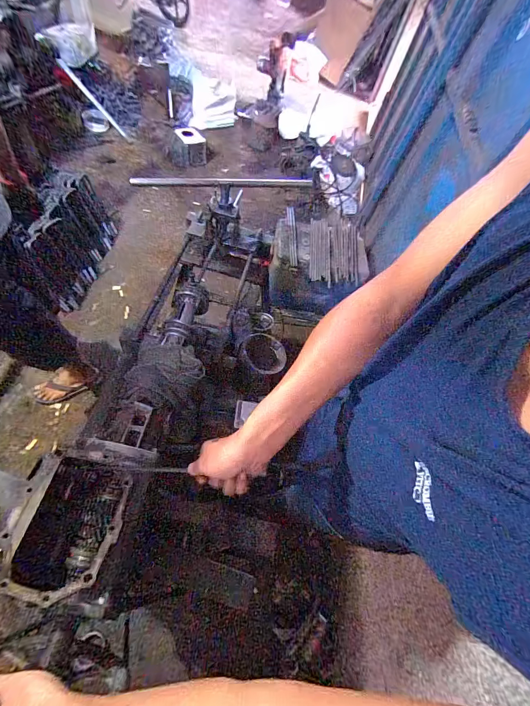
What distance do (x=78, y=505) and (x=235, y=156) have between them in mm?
2662

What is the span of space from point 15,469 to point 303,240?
1596 millimetres

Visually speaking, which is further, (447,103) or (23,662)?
(447,103)

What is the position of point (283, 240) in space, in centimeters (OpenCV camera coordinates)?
(9.3, -56.0, 151.3)

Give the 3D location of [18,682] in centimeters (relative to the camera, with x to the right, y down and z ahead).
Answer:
(-26.3, 35.2, 32.5)

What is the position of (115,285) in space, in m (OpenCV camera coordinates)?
(-0.820, -0.373, 1.673)

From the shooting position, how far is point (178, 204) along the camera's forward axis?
2047 mm

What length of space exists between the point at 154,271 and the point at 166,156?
1.130m

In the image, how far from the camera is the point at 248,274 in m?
1.015

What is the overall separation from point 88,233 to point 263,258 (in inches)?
47.21

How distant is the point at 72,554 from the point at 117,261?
155.7 cm

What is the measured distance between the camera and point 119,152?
2.311m

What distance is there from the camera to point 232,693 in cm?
27.4

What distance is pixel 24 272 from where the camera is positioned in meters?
1.422

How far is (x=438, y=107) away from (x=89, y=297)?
2.020 metres

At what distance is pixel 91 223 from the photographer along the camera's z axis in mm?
1673

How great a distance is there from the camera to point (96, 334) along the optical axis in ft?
5.205

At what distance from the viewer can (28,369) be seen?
1273 mm

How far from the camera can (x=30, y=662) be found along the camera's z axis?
478 mm

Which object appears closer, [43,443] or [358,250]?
[43,443]

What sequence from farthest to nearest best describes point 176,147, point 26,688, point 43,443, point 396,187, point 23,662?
point 176,147 → point 396,187 → point 43,443 → point 23,662 → point 26,688

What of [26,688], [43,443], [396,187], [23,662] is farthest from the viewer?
[396,187]

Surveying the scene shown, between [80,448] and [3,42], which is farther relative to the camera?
[3,42]
